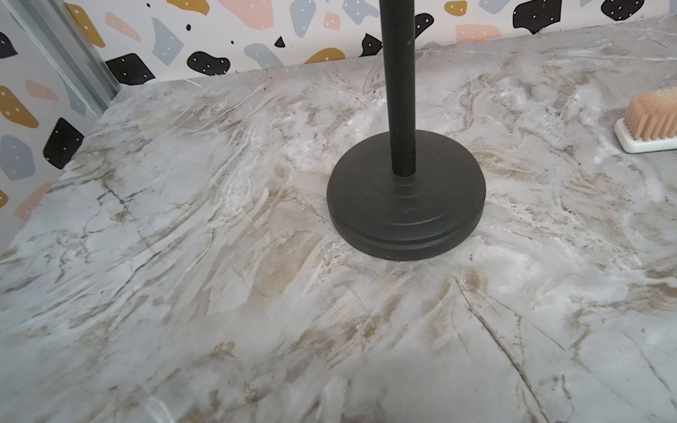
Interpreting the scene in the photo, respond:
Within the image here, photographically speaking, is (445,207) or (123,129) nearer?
(445,207)

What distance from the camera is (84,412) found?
182 millimetres

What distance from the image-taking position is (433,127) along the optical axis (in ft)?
0.970

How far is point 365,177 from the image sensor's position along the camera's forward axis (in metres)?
0.240

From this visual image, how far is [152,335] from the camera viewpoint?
205 mm

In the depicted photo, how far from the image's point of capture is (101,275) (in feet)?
0.806

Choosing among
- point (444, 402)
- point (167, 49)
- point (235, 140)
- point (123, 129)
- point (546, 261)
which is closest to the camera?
point (444, 402)

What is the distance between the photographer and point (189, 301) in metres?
0.218

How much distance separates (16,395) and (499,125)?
365 mm

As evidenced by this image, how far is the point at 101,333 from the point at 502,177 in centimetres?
28.2

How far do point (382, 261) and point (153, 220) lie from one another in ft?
0.591

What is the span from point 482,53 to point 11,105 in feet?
1.568

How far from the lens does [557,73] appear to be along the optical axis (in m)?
0.318

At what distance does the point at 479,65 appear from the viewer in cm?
35.2

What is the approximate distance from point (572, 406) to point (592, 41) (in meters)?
0.371

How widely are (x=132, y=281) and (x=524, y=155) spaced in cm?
29.5

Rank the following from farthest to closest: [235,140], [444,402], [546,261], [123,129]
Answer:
1. [123,129]
2. [235,140]
3. [546,261]
4. [444,402]

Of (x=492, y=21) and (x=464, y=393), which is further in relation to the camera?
(x=492, y=21)

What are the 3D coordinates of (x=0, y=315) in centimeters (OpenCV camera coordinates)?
(-21.5, 6.5, 23.8)

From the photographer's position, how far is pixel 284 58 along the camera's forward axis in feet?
1.376

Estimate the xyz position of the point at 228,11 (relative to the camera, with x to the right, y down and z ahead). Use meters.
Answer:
(-0.110, -0.192, 0.390)

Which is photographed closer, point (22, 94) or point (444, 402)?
point (444, 402)

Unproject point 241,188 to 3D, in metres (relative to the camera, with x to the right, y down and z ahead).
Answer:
(-0.075, -0.015, 0.282)
